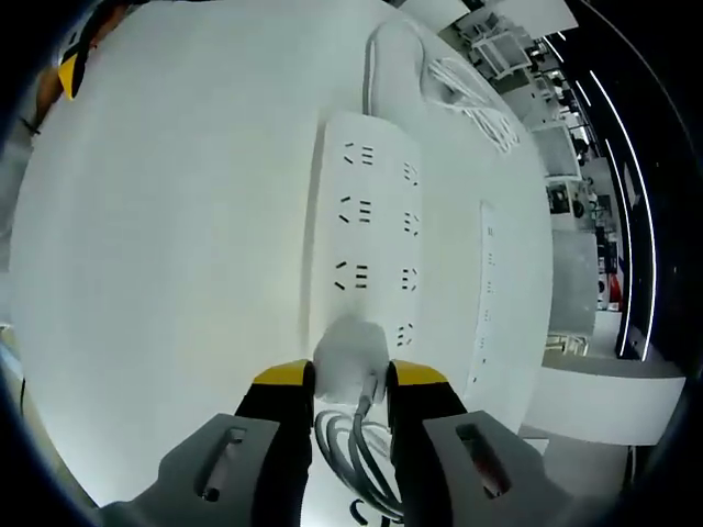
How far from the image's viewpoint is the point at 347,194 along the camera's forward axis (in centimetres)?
16.2

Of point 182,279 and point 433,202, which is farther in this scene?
point 433,202

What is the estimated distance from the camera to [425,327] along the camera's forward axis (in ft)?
0.756

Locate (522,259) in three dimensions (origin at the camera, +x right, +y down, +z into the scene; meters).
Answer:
(0.367, -0.007, 0.398)

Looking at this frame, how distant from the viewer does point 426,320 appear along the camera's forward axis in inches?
9.07

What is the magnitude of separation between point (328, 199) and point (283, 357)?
0.121 meters

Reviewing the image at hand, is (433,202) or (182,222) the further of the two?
(433,202)

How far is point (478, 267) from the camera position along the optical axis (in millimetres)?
288

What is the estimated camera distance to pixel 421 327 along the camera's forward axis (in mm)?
227

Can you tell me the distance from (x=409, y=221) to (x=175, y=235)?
0.176m

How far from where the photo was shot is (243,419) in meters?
0.058

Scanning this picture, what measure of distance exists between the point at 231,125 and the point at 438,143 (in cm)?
24.0

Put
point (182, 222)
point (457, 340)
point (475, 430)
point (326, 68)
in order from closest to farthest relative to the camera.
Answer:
1. point (475, 430)
2. point (182, 222)
3. point (326, 68)
4. point (457, 340)

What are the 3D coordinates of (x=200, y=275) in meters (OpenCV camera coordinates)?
(-0.099, 0.008, 0.132)

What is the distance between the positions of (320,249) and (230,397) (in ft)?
0.434

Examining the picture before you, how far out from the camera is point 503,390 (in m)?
0.381

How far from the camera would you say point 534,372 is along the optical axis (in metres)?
0.546

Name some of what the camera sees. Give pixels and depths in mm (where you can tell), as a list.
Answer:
- white charger (352,354)
- power strip (374,209): 166 mm
